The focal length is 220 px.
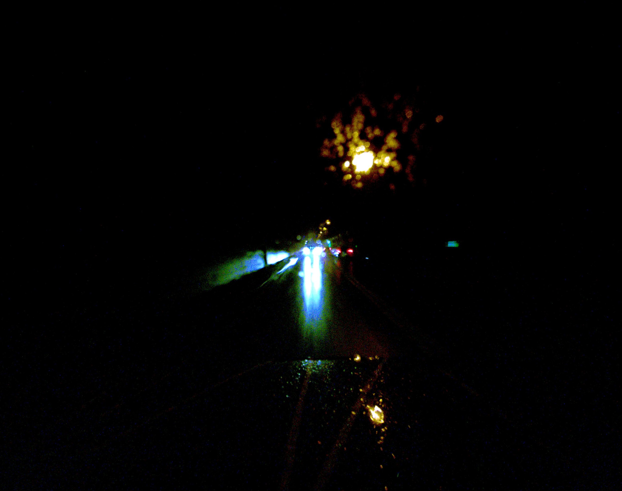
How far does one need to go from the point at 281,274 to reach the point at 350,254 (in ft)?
36.9

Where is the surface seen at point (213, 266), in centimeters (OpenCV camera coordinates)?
(-341, 65, 756)

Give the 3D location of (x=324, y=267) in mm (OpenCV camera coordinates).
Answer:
(908, 1466, 15991)

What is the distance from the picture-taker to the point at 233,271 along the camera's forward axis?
933 centimetres

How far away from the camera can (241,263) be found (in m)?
10.4

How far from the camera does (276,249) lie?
20533 mm

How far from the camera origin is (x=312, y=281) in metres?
10.1

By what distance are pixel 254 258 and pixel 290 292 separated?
584cm

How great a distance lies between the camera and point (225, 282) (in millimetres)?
8333

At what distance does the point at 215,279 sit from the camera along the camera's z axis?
752 centimetres

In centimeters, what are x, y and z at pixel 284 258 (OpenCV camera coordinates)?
(-310, 116, 2470)

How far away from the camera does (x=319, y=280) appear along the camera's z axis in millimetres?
10314

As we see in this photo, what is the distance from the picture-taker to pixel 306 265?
18600mm

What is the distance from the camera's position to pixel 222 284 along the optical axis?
791cm
